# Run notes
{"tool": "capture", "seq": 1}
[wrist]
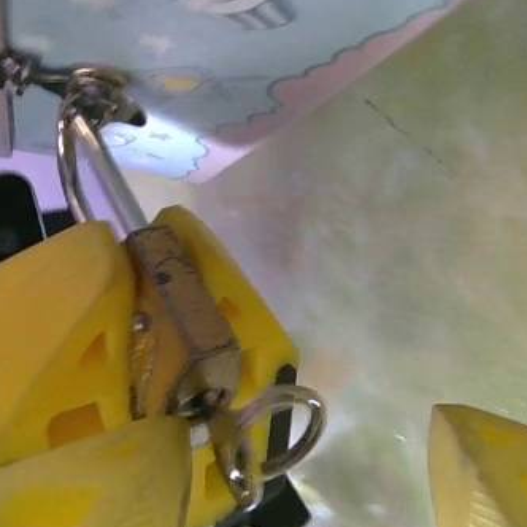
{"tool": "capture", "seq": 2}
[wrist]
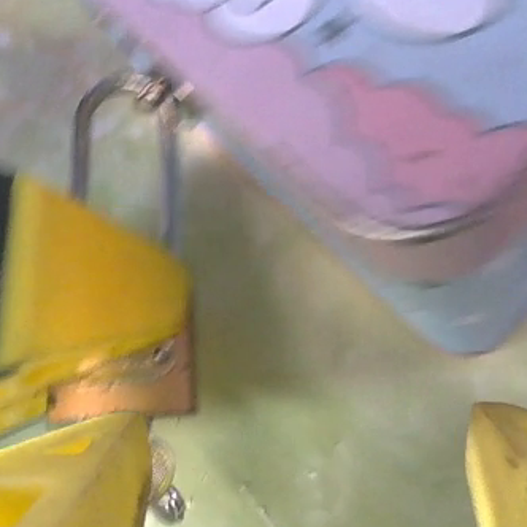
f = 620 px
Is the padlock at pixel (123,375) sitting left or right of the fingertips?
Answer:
left
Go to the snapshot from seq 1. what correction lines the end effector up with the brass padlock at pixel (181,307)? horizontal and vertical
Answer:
left 1.8 centimeters, up 2.1 centimeters
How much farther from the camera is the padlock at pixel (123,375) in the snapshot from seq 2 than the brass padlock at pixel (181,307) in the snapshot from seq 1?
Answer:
3.5 centimeters
